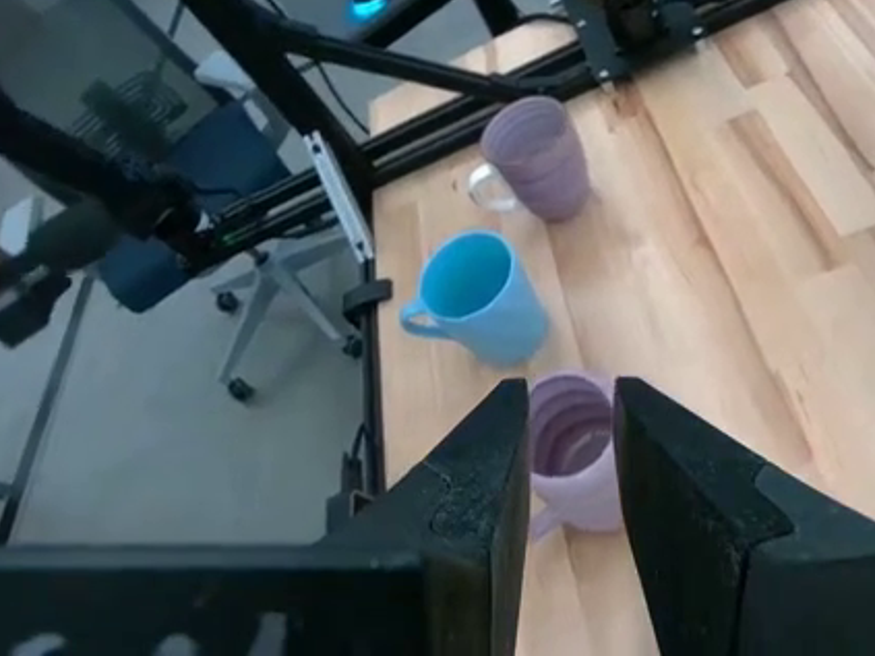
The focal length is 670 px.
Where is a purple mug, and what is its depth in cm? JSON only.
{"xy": [557, 400], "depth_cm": 46.9}
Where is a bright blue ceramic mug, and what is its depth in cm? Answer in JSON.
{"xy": [462, 286], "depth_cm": 58.9}
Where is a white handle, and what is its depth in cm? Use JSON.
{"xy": [485, 172], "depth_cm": 62.4}
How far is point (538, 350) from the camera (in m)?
0.601
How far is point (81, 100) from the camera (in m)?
1.625
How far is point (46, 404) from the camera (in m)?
2.327
